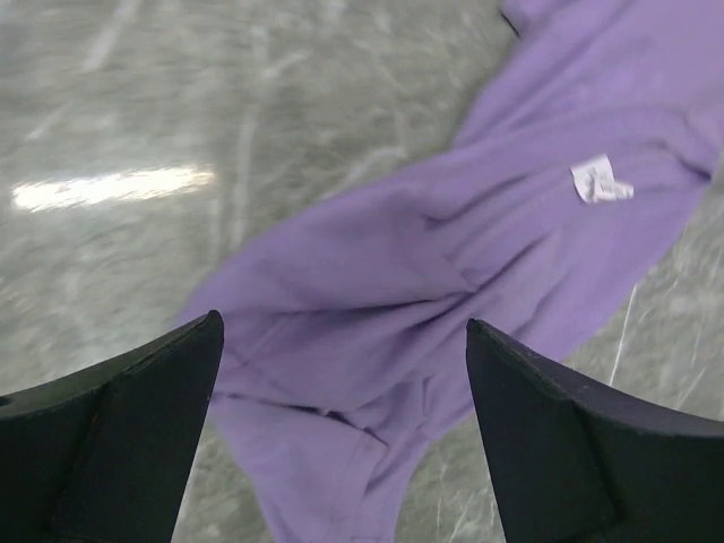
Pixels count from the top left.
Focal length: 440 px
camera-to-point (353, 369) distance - 0.228 metres
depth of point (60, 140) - 0.215 metres
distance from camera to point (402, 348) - 0.236 metres
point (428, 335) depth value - 0.237 metres
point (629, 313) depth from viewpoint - 0.325 metres
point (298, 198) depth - 0.250 metres
